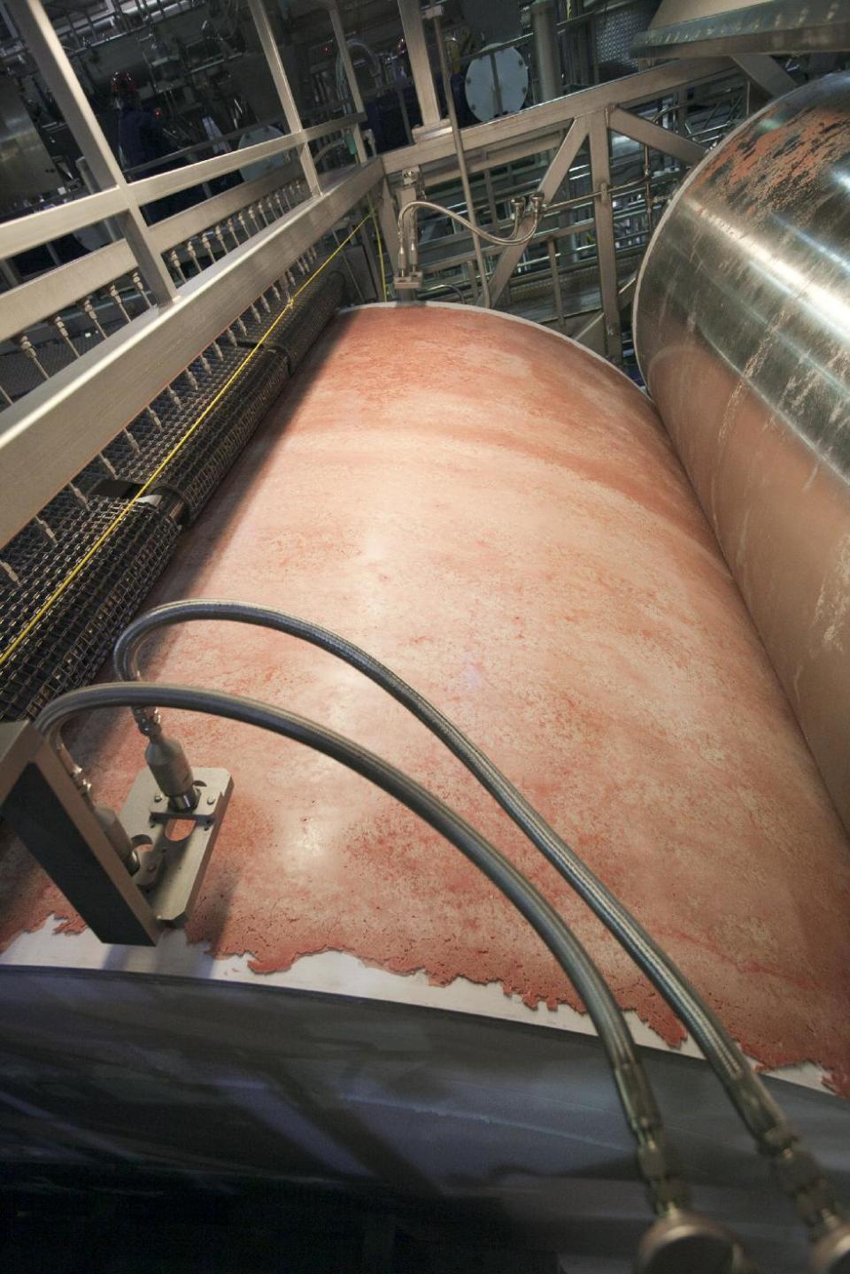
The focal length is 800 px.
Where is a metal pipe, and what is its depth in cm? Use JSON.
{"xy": [479, 855], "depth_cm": 80.2}
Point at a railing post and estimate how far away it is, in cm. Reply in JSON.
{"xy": [606, 234], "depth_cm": 262.9}
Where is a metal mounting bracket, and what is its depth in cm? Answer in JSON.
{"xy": [173, 841], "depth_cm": 96.3}
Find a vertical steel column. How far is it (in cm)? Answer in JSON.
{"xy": [461, 161], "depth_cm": 252.7}
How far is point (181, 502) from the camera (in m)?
1.38
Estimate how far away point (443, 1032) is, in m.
0.89
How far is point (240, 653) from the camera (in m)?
1.15
